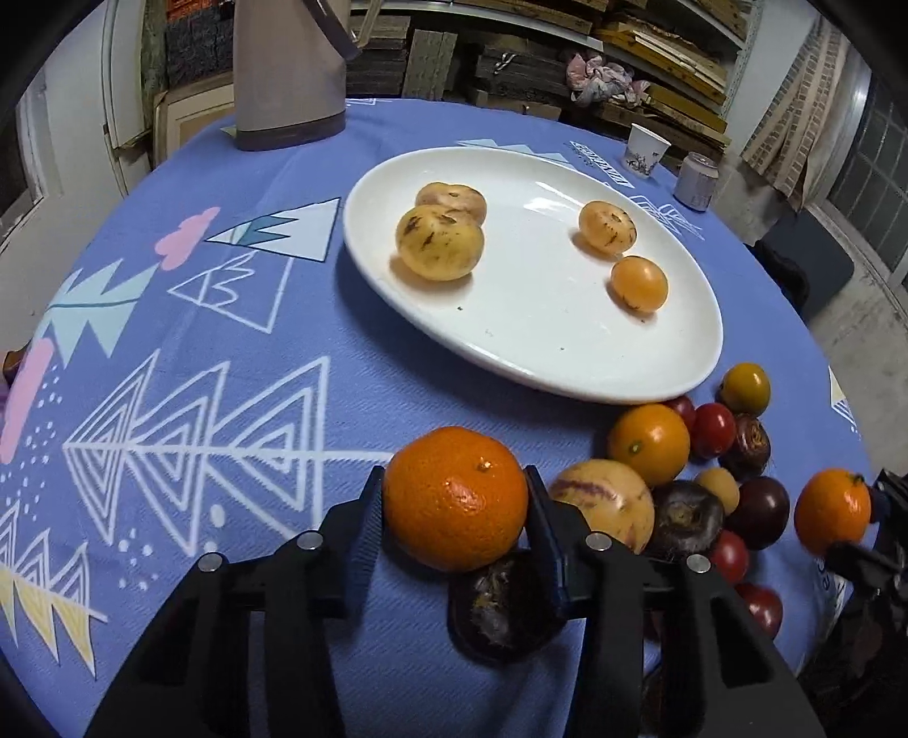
(1) does moving the white plate at (568,352) to the orange at (457,497) mean bringing it closer to the camera or farther from the camera?
Solution: closer
(2) Is the orange at (457,497) more than 1.8 cm wide from edge to edge?
Solution: yep
(3) Look at the white plate at (568,352). Is the striped melon closer to the camera than that, or farther?
Solution: closer
(4) In the image, should the orange at (457,497) move up or down to reach the white plate at (568,352)?
Solution: up
(5) For moving the white plate at (568,352) to the striped melon, state the direction in the image: up or down.
Solution: down
(6) Pretend the robot grabs the striped melon and brings it to the orange at (457,497). Does the gripper carry it left or right in the frame?
Solution: left
